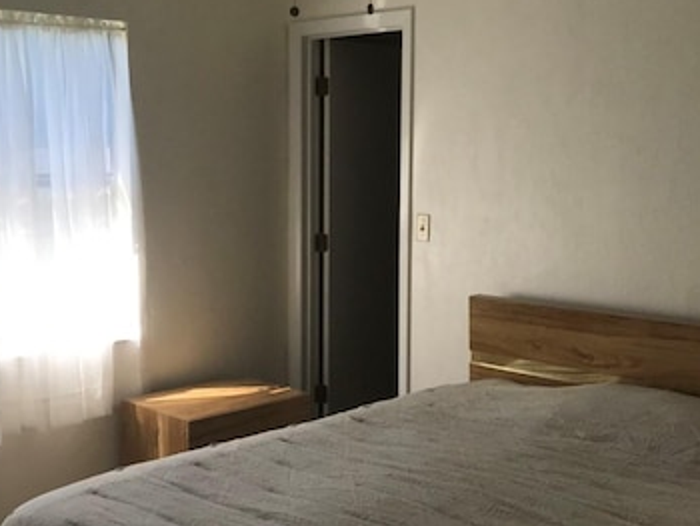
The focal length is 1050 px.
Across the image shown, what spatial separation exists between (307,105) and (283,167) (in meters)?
0.32

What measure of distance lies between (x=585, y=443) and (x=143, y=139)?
2.24 m

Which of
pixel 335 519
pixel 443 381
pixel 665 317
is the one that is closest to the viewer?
pixel 335 519

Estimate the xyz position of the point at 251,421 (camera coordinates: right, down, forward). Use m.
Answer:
(-0.41, 0.65, 4.27)

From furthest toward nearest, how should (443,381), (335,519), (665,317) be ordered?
(443,381), (665,317), (335,519)

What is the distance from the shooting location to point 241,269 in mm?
4844

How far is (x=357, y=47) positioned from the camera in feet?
16.7

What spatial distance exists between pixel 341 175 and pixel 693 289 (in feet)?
6.38

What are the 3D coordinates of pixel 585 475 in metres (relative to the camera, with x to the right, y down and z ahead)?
(0.65, 0.58, 2.91)

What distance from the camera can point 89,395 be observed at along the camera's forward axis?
4.21 m

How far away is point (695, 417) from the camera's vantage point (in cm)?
324

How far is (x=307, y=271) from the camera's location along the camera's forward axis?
16.3 ft

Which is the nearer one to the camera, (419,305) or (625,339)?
(625,339)

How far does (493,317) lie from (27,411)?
184 cm

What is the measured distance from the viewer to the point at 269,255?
195 inches

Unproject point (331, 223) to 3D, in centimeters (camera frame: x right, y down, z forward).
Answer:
(-9, -19, 501)

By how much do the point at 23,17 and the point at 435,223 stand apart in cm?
182

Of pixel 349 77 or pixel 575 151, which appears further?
pixel 349 77

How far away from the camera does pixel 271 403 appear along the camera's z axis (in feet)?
14.3

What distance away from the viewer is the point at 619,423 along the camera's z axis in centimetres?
328

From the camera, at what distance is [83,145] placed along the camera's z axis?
411 centimetres

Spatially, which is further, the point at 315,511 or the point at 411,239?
the point at 411,239

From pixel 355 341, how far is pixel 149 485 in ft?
8.32
